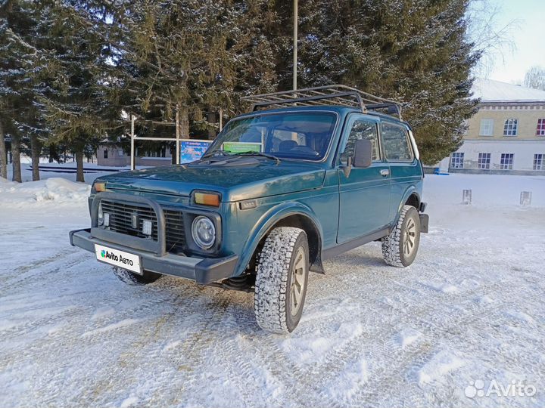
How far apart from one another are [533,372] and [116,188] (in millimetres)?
3509

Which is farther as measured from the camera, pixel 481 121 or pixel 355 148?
pixel 481 121

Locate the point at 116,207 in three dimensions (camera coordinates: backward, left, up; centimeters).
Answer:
(-332, 137, -3)

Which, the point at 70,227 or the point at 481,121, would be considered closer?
the point at 70,227

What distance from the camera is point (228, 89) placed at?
11.6 metres

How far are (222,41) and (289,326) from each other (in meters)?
9.65

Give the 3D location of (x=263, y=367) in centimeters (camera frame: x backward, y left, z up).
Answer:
(-267, 6, -116)

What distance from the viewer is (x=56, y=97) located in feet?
43.4

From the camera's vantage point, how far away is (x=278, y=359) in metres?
2.79

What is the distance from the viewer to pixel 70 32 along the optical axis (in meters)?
10.9

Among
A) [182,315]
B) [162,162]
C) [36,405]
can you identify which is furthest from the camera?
[162,162]

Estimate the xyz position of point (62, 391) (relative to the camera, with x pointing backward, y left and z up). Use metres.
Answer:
(-2.37, 1.31, -1.18)

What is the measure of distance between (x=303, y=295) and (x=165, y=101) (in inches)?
390

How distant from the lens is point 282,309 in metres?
2.95

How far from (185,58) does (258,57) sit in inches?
96.4

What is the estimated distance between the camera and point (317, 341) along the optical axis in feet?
10.00

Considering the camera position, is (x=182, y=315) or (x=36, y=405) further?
(x=182, y=315)

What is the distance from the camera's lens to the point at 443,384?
251 cm

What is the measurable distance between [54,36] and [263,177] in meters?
11.4

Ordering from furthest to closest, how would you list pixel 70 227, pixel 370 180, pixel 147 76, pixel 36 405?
pixel 147 76, pixel 70 227, pixel 370 180, pixel 36 405

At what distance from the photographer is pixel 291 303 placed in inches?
122

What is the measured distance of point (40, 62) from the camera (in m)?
11.1

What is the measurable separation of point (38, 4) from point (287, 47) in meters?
7.31
